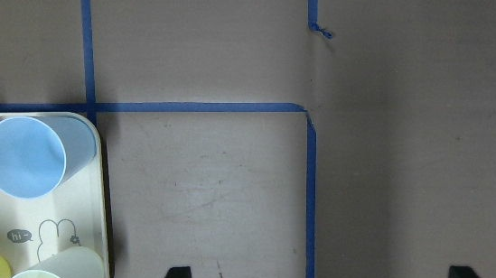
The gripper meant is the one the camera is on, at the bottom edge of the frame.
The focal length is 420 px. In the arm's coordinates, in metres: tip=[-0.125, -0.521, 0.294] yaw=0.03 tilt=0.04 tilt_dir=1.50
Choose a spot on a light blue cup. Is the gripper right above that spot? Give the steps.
Light blue cup: pixel (45, 150)
Where the gripper would land: (304, 156)
Error right in the image ≈ -0.281 m
Error up in the image ≈ 0.014 m
Image right, in the arm's axes = (cos(yaw), sin(yaw)) = (cos(0.03), sin(0.03)) = (1.000, 0.030)
Image up, in the arm's axes = (-sin(yaw), cos(yaw)) = (-0.030, 1.000)
Move = error right * image right + error up * image up = -0.281 * (1.000, 0.030) + 0.014 * (-0.030, 1.000) = (-0.281, 0.006) m
Goal = tip + move = (-0.125, -0.521) + (-0.281, 0.006) = (-0.406, -0.515) m
Length of the move = sqrt((-0.281)^2 + 0.006^2) = 0.281 m
Lined up (within 0.02 m)? 0.281 >= 0.02, so no
